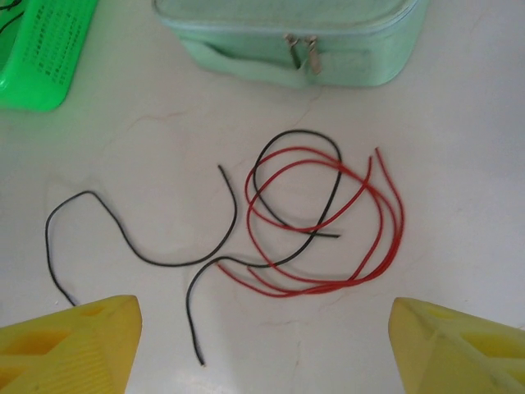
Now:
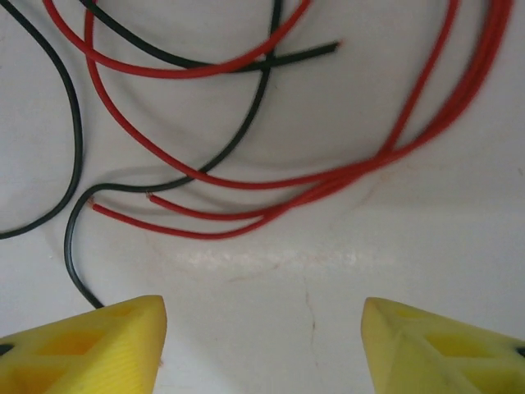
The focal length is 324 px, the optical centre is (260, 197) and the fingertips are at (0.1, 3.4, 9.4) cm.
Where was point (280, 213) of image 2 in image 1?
[298, 295]
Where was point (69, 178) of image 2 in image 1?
[212, 249]
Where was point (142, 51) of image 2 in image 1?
[269, 213]
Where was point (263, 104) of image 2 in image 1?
[307, 247]
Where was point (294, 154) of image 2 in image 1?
[313, 270]
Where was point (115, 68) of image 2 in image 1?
[256, 215]
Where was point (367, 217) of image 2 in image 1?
[336, 309]
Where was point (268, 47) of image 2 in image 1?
[316, 228]
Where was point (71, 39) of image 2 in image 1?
[248, 202]
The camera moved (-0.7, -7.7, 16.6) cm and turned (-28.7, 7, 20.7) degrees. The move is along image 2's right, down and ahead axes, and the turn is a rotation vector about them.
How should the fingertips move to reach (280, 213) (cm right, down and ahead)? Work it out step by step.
Same point in image 1: (298, 295)
Lens distortion: small
Without the rotation = (298, 295) rotated by (28.7, -7, -20.7) degrees = (260, 120)
Shift in y = 120 - 213 = -93 px
Pixels from centre = 120 - 197 = -77 px
Depth = (focal length * move down - pixels from centre * move ahead) / shift = (324 * (-7.7) - (-77) * 16.6) / (-93) = (-2494.8 - (-1278.2)) / (-93) = -1216.6 / (-93) = 13.1 cm
Right of the camera = (x - centre x) * depth / focal length = (280 - 260) * 13.1 / 324 = 0.8 cm
Down from the camera = (y - centre y) * depth / focal length = (213 - 197) * 13.1 / 324 = 0.6 cm
Offset = (right, down, depth) - fingertips = (0.8, 0.6, 13.1) - (0.1, 3.4, 9.4) = (0.7, -2.8, 3.7) cm
Between the fingers? no
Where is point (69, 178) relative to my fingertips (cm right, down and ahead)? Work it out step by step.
Same point in image 1: (212, 249)
Lens distortion: small
Without the rotation = (212, 249) rotated by (28.7, -7, -20.7) degrees = (161, 107)
Shift in x = 161 - 69 = 92 px
Pixels from centre = 161 - 260 = -99 px
Depth = (focal length * move right - pixels from centre * move ahead) / shift = (324 * (-0.7) - (-99) * 16.6) / 92 = (-226.8 - (-1643.4)) / 92 = 1416.6 / 92 = 15.4 cm
Right of the camera: about -9.3 cm
Down from the camera: about -0.9 cm
Offset = (right, down, depth) - fingertips = (-9.3, -0.9, 15.4) - (0.1, 3.4, 9.4) = (-9.4, -4.3, 6.0) cm
Between the fingers? no
